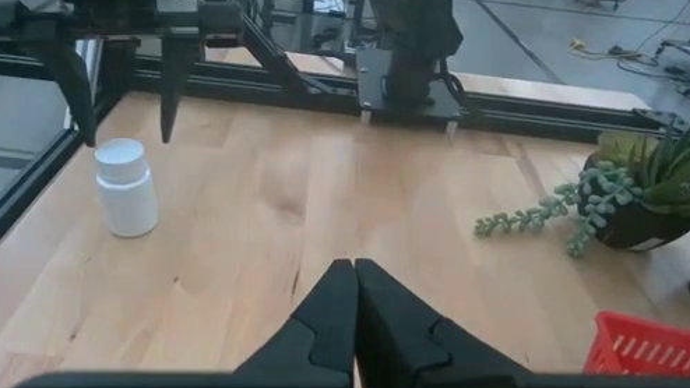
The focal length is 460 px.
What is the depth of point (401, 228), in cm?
40.7
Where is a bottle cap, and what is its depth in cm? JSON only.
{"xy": [122, 163], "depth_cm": 32.4}
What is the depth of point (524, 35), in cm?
370.5
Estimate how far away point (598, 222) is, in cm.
38.3
